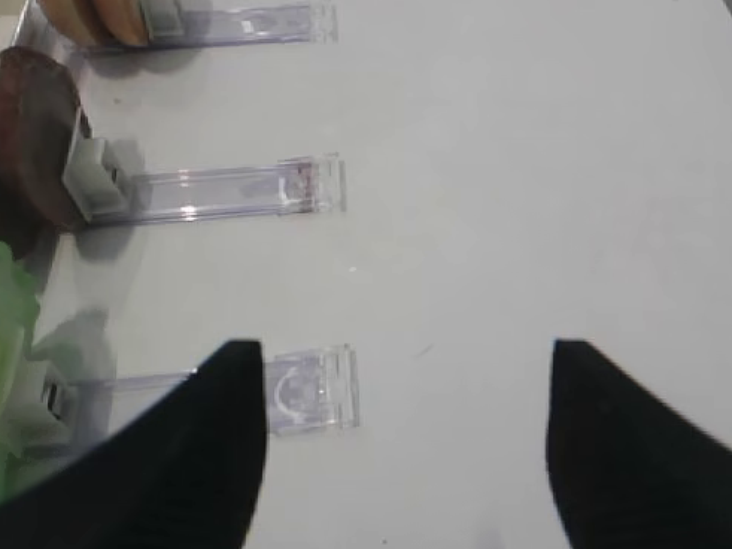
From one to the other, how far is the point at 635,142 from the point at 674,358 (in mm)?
138

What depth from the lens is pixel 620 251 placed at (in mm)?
357

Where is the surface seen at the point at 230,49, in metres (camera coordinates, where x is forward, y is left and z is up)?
(0.450, 0.084, 0.139)

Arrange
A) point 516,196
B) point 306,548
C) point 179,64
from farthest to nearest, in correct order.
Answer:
point 179,64 > point 516,196 > point 306,548

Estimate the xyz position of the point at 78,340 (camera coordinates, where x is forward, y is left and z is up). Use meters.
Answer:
(0.330, 0.125, -0.029)

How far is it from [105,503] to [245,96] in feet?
1.236

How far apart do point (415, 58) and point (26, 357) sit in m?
0.279

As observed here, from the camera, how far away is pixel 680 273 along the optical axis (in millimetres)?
349

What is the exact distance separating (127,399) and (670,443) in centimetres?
26.8

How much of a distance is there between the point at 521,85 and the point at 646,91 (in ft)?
0.246

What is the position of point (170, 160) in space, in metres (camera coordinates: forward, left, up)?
(0.394, 0.104, 0.061)

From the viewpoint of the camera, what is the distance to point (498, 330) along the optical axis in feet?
1.085

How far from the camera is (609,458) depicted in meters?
0.093

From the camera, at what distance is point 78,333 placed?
0.332 metres

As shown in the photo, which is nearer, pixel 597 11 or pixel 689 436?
pixel 689 436

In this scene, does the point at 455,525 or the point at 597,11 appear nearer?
the point at 455,525

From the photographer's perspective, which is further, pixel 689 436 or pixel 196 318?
pixel 196 318

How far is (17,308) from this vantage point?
27.9 cm

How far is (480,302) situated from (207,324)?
0.125 m

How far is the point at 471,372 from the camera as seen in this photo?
31.7 cm

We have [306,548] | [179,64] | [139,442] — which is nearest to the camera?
[139,442]

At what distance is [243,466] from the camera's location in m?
0.108

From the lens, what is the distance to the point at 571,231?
14.33 inches
